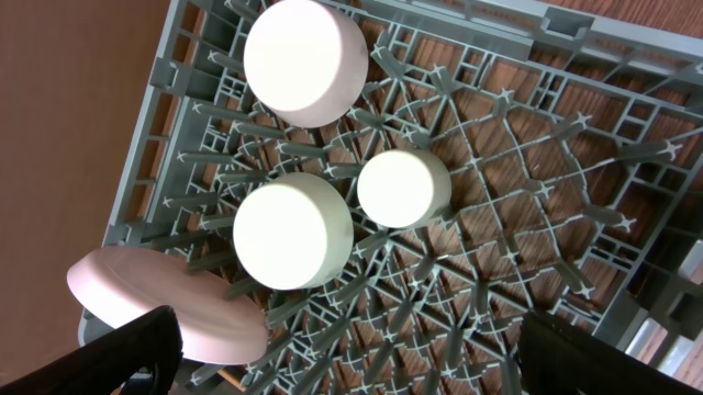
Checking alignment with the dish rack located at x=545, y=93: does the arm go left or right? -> Right.
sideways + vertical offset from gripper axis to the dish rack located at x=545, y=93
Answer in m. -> Right: 0.175m and up: 0.023m.
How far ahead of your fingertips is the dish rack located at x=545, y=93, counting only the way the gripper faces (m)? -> 0.256m.
